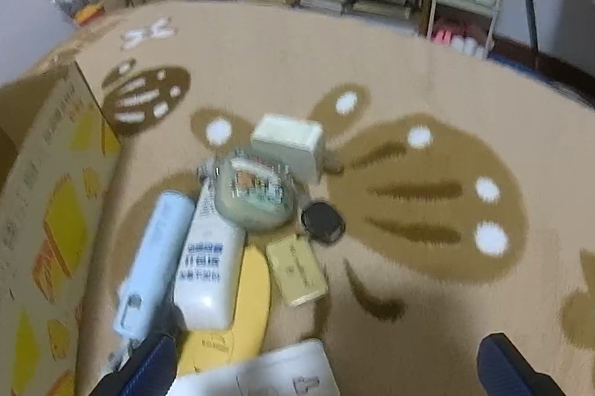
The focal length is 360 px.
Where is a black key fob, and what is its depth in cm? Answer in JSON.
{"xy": [323, 222], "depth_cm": 24.6}
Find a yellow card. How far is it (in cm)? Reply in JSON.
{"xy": [297, 271], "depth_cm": 23.7}
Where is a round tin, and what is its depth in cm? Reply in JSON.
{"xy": [251, 193], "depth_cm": 22.7}
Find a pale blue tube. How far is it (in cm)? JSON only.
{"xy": [153, 265], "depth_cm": 21.7}
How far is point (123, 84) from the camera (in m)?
0.34
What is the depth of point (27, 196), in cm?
16.3
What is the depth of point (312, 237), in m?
0.25
